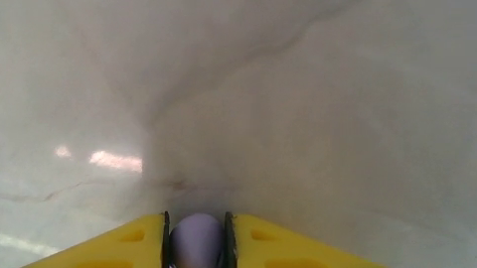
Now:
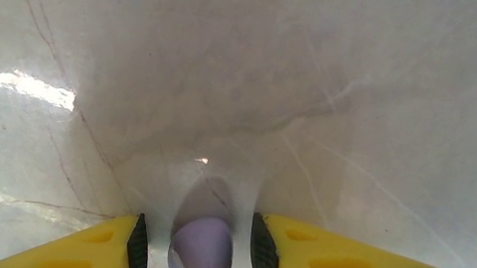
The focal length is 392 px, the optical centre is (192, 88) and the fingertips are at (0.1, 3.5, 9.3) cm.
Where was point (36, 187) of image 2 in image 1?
[91, 165]
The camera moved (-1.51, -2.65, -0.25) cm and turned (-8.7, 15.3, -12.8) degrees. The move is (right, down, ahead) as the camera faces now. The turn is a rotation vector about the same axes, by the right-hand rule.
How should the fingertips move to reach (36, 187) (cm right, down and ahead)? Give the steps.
In image 1: (91, 165)
Lens distortion: small
With the camera's turn undone = (91, 165) rotated by (8.7, -15.3, 12.8) degrees = (-39, 71)
Parallax in y = 71 - 187 = -116 px
Pixels from centre = 71 - 88 = -17 px
Depth = (focal length * move down - pixels from centre * move ahead) / parallax = (392 * (-2.65) - (-17) * (-0.25)) / (-116) = (-1038.8 - 4.25) / (-116) = -1043.05 / (-116) = 9.0 cm
Right of the camera = (x - centre x) * depth / focal length = (36 - 192) * 9.0 / 392 = -3.6 cm
Down from the camera = (y - centre y) * depth / focal length = (187 - 88) * 9.0 / 392 = 2.3 cm
Offset = (right, down, depth) - fingertips = (-3.6, 2.3, 9.0) - (0.1, 3.5, 9.3) = (-3.7, -1.2, -0.3) cm
Between the fingers? maybe
